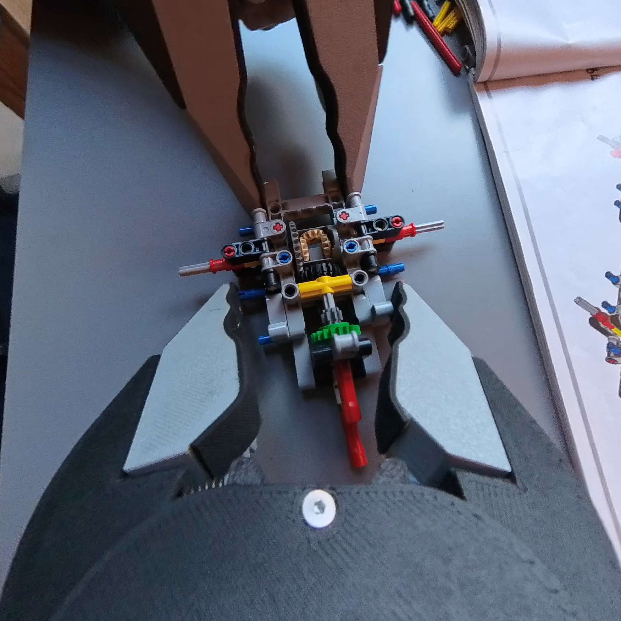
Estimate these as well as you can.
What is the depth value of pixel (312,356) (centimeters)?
11.7 cm
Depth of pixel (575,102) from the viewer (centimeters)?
16.4 cm
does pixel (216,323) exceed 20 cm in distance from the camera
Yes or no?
no
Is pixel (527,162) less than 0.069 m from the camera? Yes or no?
no
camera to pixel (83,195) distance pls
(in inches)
7.1 in
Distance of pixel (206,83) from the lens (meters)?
0.111 m
